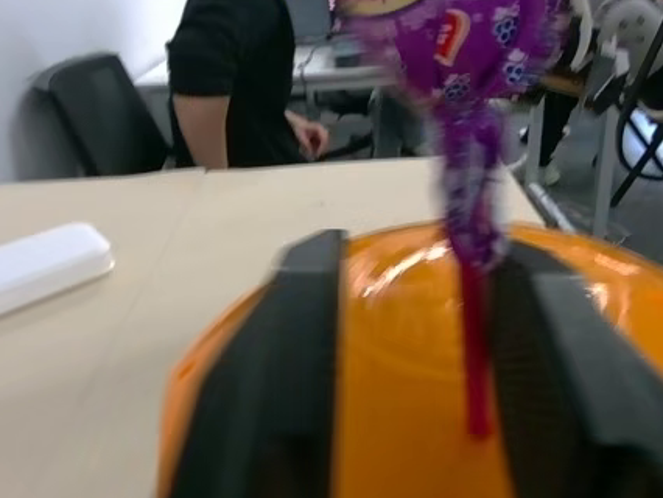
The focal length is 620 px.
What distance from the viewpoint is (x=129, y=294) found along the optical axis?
0.553m

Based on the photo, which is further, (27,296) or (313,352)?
(27,296)

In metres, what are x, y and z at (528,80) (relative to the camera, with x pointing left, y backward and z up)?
(-0.029, -0.086, 0.025)

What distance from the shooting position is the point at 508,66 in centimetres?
8.5

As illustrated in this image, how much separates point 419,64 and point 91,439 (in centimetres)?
38.6

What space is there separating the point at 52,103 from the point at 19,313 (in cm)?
56.1

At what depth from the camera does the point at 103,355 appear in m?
0.478

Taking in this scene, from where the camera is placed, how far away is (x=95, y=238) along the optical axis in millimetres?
598

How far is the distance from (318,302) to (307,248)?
0.74 inches

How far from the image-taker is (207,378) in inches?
2.62

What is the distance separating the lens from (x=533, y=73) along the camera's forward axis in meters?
0.086

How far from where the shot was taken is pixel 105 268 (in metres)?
0.580

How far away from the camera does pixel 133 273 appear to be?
590 mm

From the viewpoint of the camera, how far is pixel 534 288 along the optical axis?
7.6 cm

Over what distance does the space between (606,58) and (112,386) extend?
1.290 ft

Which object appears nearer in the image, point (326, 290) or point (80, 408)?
point (326, 290)

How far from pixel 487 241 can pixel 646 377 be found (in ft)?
0.100

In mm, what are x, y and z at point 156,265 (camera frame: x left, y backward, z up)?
(166, -599, -15)

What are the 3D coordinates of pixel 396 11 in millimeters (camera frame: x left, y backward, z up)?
(-9, -85, 34)

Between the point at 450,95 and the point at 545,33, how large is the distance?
1.7cm
